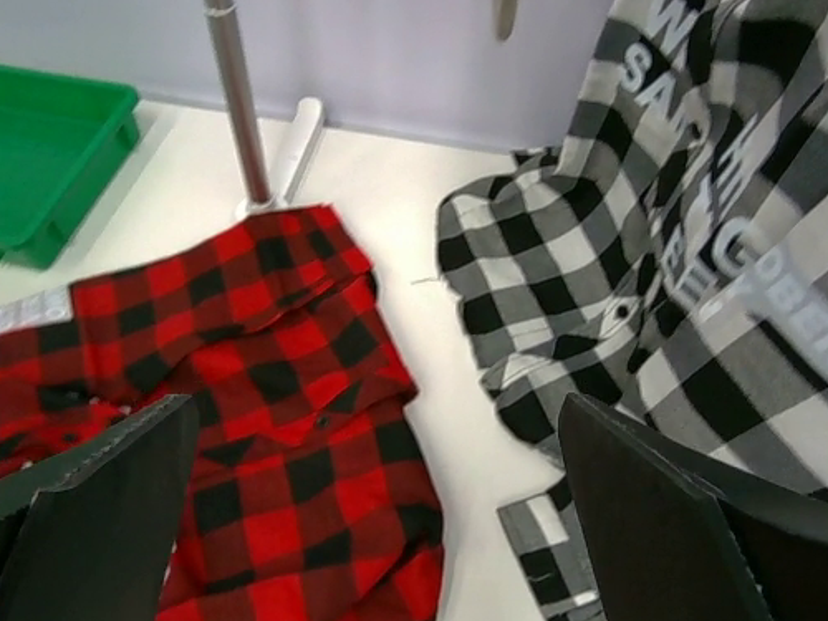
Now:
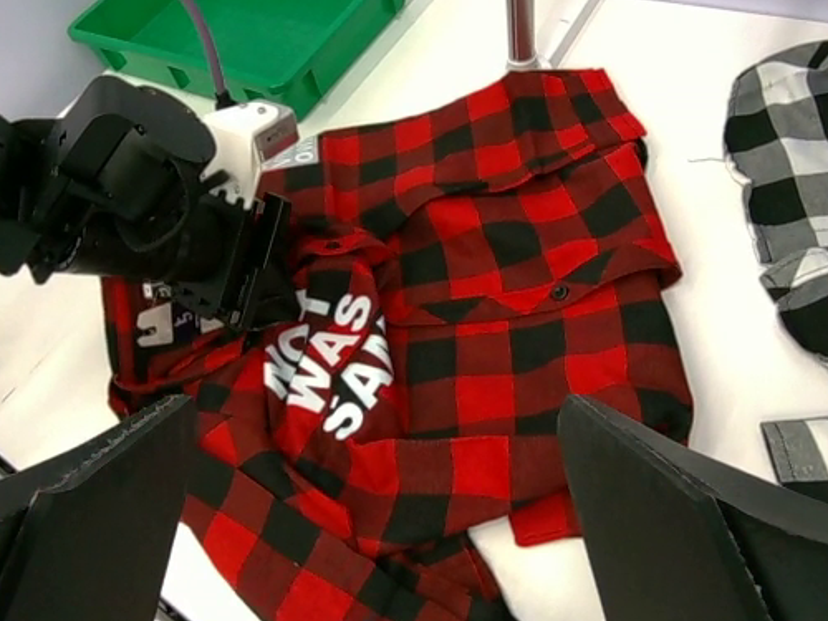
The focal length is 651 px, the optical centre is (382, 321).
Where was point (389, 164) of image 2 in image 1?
[147, 312]
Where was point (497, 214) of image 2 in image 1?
[257, 355]
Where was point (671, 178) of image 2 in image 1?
[399, 300]
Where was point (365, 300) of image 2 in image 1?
hidden
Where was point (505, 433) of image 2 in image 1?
[295, 568]
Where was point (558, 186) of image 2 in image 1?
[308, 318]
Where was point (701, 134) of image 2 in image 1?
[418, 257]
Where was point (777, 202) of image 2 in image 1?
[483, 314]
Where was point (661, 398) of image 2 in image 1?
[417, 510]
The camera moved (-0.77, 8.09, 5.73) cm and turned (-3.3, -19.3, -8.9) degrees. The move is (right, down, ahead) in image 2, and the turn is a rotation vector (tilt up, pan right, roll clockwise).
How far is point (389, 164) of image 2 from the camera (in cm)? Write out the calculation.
In image 1: (147, 312)
Lens distortion: small
With the camera's turn undone = (147, 312) rotated by (3.3, 19.3, 8.9) degrees = (381, 258)
Shift in y = 258 - 164 = 94 px
Pixels from centre = 258 - 321 = -63 px
Depth = (focal length · move down - pixels from centre · move ahead) / shift = (651 · 8.09 - (-63) · 5.73) / 94 = (5266.59 - (-360.99)) / 94 = 5627.58 / 94 = 59.9 cm
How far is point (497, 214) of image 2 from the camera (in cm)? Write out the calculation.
In image 1: (257, 355)
Lens distortion: small
With the camera's turn undone = (257, 355) rotated by (3.3, 19.3, 8.9) degrees = (477, 315)
Shift in y = 315 - 214 = 101 px
Pixels from centre = 315 - 321 = -6 px
Depth = (focal length · move down - pixels from centre · move ahead) / shift = (651 · 8.09 - (-6) · 5.73) / 101 = (5266.59 - (-34.38)) / 101 = 5300.97 / 101 = 52.5 cm
